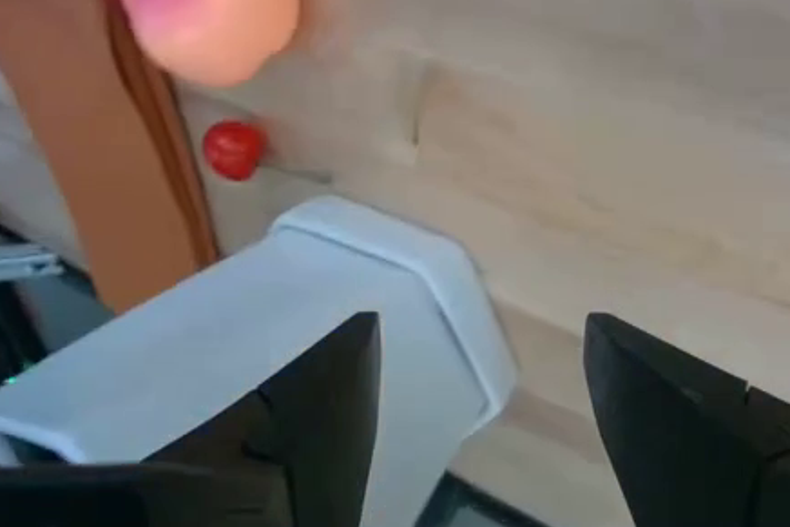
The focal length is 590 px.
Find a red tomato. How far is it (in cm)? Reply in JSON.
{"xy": [236, 140], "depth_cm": 24.1}
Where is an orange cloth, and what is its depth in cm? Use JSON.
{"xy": [91, 91], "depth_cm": 27.2}
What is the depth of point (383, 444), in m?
0.187
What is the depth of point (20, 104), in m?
0.315
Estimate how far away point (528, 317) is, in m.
0.233
